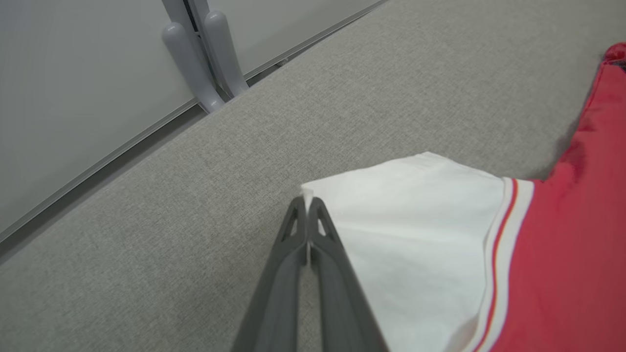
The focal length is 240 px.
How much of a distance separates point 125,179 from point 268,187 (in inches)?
4.02

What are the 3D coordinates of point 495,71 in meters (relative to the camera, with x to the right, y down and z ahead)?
(0.188, -0.121, 0.237)

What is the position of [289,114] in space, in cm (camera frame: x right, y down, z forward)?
(-1.8, -5.9, 19.0)

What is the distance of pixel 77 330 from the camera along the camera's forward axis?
0.13m

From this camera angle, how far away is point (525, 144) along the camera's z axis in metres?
0.21

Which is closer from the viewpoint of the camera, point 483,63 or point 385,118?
point 385,118

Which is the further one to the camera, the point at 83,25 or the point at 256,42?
the point at 256,42

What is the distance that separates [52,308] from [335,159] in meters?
0.20

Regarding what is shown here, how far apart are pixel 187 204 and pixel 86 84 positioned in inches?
13.58

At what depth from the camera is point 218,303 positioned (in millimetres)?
138

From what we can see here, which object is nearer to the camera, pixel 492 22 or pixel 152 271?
pixel 152 271

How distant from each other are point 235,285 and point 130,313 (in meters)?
0.06

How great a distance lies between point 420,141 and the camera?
18.9 cm

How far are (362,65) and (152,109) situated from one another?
0.42 meters

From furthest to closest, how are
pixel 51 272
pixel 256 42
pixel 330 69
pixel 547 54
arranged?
1. pixel 256 42
2. pixel 547 54
3. pixel 330 69
4. pixel 51 272

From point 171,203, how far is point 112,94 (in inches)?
13.93

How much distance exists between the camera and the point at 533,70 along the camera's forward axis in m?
0.25

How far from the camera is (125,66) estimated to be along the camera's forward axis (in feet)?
1.17

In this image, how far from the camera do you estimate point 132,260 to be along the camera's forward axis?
14.3cm

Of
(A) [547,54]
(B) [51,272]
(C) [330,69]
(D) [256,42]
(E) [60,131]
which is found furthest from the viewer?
(D) [256,42]

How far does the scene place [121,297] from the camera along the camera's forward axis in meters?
0.14

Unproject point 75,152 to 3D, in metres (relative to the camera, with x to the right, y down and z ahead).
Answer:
(-0.411, -0.061, 0.392)

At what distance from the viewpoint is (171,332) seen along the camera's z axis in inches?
5.14
